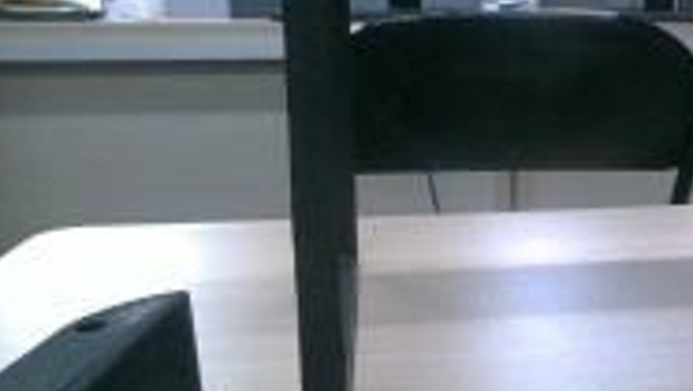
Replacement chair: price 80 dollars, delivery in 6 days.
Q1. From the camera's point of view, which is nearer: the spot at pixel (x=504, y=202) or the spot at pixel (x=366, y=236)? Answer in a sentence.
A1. In the depth comparison of the spot at pixel (x=504, y=202) and the spot at pixel (x=366, y=236), the closer one is the spot at pixel (x=366, y=236).

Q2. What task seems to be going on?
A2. Unclear, perhaps approaching a table

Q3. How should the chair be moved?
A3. Hold its backrest and lift

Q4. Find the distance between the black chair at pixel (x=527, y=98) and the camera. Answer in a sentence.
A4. In camera coordinates, the black chair at pixel (x=527, y=98) has a depth of 30.6 inches.

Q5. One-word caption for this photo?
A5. Workspace

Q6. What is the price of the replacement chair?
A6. The replacement chair costs 80 dollars.

